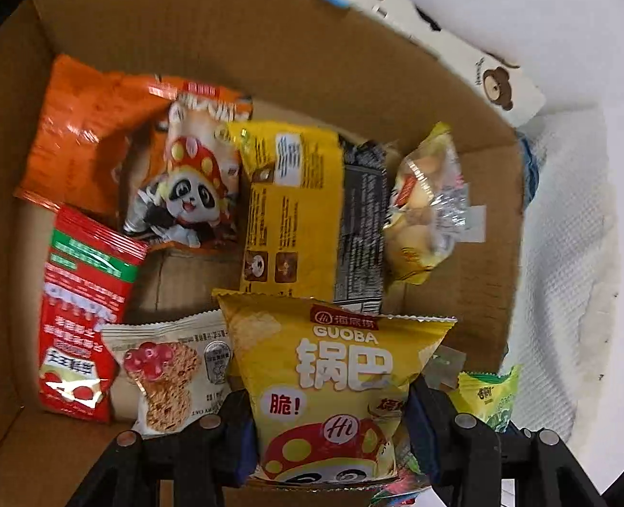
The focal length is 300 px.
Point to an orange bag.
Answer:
[88,130]

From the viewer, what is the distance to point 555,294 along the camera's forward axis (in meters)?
0.788

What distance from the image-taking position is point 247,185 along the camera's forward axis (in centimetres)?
17.0

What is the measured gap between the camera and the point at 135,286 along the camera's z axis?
154mm

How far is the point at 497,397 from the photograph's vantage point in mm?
118

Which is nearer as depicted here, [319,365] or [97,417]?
[319,365]

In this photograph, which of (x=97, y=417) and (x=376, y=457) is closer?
(x=376, y=457)

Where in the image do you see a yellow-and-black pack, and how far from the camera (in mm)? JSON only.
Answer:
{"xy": [314, 216], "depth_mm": 163}

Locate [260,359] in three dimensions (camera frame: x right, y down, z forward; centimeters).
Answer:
(-1.7, 3.4, 8.9)

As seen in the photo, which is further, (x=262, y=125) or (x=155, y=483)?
(x=262, y=125)

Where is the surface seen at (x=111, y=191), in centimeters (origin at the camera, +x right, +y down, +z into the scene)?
(-10.6, -3.6, 12.8)

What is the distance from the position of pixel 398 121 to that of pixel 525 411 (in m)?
1.165

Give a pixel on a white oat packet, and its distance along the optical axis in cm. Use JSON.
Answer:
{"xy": [170, 374], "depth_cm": 13.1}

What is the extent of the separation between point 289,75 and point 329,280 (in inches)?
4.94

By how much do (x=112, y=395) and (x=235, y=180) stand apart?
157 millimetres

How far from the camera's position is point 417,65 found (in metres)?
0.125

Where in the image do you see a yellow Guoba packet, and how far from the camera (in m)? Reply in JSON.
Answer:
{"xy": [333, 379], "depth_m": 0.089}

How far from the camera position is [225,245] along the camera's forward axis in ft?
0.569

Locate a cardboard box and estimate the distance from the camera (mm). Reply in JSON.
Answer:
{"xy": [285, 58], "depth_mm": 137}

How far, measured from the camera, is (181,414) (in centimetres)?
13.4

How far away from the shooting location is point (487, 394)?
11.7 centimetres

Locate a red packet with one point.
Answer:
[79,312]
